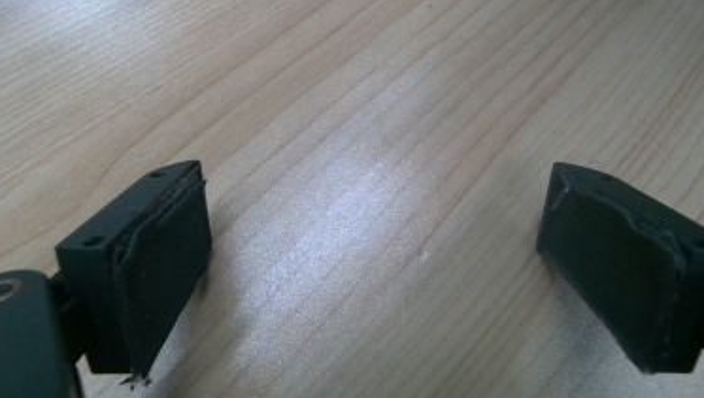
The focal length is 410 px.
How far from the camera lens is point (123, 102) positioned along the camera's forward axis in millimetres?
120

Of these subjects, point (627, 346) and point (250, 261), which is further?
point (250, 261)

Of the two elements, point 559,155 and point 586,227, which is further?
point 559,155

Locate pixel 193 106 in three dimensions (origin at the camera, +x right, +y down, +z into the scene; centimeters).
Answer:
(-4.7, -2.7, 12.0)

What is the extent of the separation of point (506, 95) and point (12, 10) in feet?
0.534

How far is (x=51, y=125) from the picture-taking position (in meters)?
0.116

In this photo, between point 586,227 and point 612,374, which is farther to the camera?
point 612,374

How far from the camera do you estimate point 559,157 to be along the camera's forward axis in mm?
116

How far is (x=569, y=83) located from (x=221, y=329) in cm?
12.2

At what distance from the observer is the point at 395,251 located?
0.104 meters

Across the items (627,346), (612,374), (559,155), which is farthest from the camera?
(559,155)

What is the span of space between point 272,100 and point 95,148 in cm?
5.1

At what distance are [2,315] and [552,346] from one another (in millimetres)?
103

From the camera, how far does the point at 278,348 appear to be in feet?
0.310

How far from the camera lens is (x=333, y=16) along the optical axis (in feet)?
0.444

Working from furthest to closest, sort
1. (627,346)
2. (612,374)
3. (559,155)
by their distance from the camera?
1. (559,155)
2. (612,374)
3. (627,346)

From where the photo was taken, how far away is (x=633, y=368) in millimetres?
95

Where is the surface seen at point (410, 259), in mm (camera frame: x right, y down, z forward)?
(15, 15, 103)

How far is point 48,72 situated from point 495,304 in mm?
145

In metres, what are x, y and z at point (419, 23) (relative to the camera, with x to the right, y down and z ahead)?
(0.023, -0.058, 0.135)

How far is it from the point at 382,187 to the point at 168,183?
0.058 meters

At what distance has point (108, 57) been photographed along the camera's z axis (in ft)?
0.414

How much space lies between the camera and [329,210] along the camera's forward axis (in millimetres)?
108
